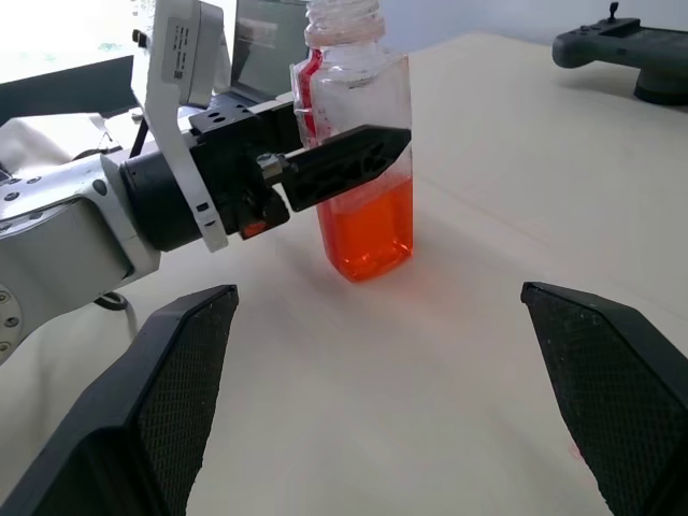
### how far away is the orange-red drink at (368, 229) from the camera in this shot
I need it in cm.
That's 26.6 centimetres.

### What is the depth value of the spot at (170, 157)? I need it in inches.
7.1 inches from the camera.

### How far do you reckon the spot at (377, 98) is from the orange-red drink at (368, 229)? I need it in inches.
Straight line: 3.2 inches.

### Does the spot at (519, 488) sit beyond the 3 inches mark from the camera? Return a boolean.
True

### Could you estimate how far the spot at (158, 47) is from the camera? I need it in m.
The depth is 0.159 metres.

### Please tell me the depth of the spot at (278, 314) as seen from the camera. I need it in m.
0.264 metres or so.

